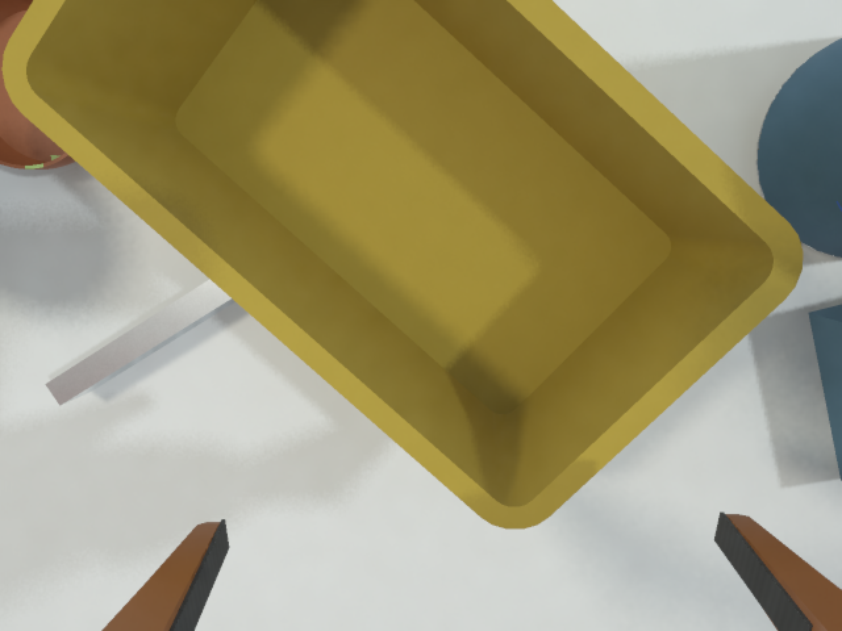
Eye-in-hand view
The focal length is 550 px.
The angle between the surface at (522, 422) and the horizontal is 90°.
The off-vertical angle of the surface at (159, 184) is 0°.
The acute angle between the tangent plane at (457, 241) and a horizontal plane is 0°.
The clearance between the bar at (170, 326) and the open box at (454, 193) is 0.2 in.
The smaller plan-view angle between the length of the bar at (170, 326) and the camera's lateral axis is 31°.
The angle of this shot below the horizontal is 78°.
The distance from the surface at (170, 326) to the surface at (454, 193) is 4.1 in.
